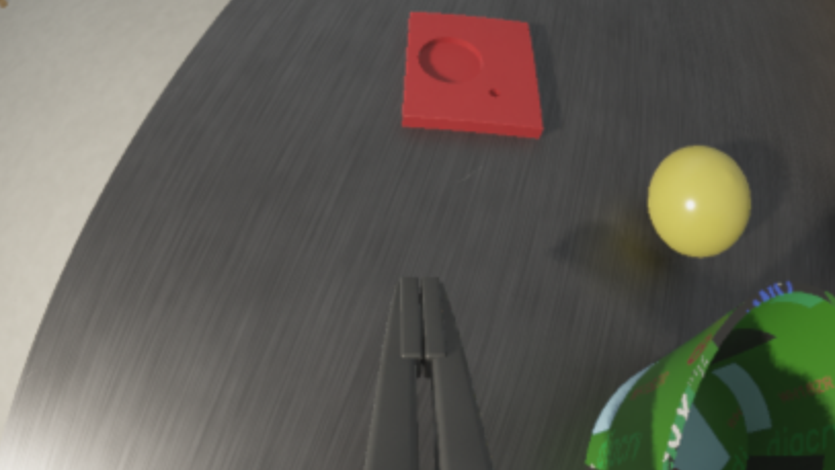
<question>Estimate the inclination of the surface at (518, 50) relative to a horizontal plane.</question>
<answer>0 degrees.</answer>
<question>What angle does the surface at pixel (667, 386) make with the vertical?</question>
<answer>10 degrees.</answer>
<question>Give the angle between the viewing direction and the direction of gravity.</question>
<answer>22 degrees.</answer>
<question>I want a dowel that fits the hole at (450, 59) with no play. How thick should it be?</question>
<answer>0.04 metres.</answer>
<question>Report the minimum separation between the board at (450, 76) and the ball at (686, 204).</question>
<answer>0.06 metres.</answer>
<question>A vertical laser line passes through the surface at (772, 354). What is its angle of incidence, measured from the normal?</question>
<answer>80 degrees.</answer>
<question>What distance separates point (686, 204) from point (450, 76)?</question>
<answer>0.15 metres.</answer>
